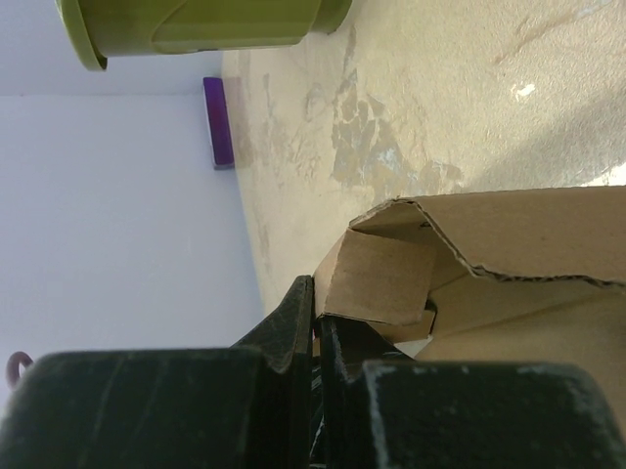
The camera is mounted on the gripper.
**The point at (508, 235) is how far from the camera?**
The point at (508, 235) sits about 3.1 in away.

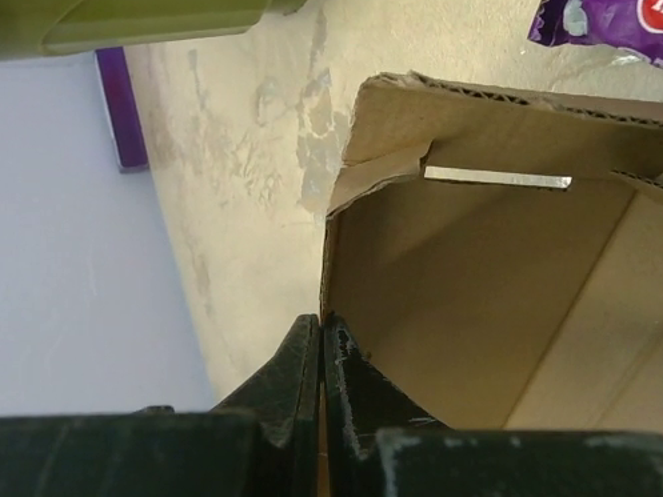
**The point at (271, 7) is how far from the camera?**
The point at (271, 7) sits about 10.4 in away.

